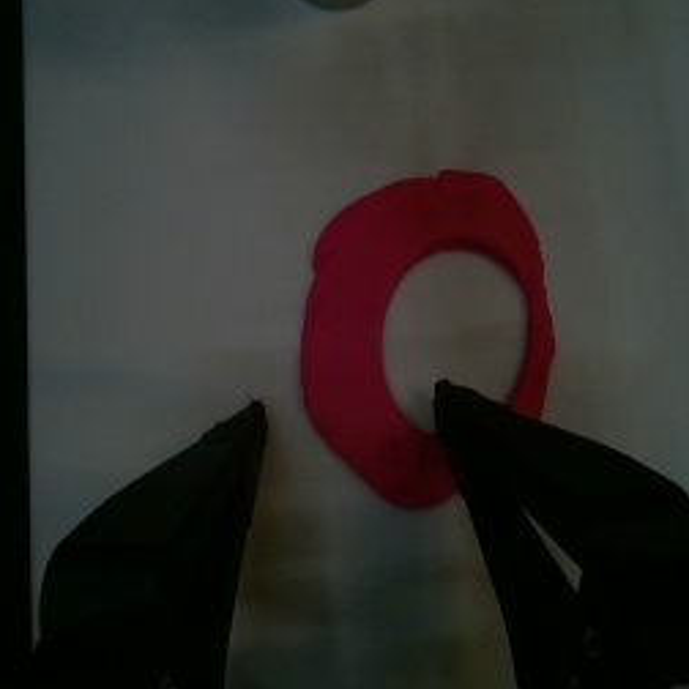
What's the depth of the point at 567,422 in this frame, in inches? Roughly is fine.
It's roughly 6 in from the lens.
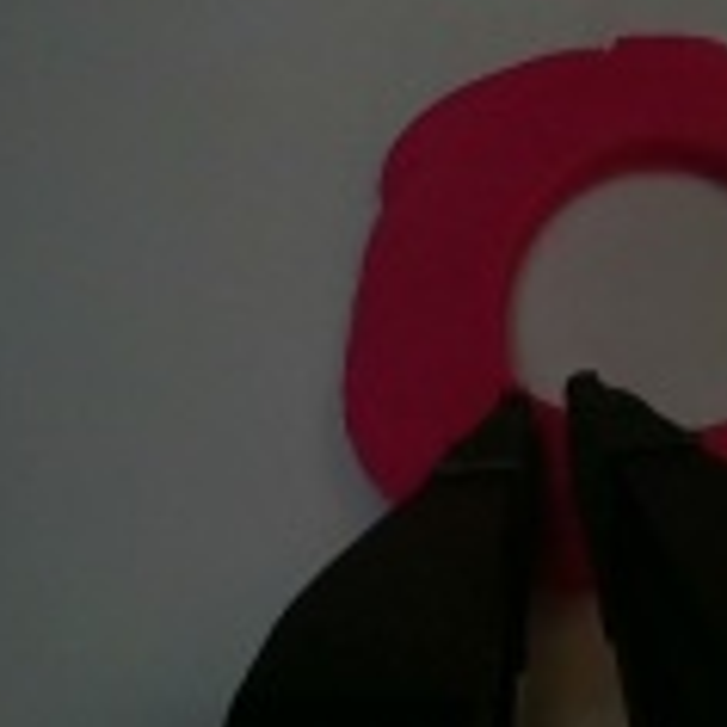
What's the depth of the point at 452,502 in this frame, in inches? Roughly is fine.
It's roughly 4 in from the lens.
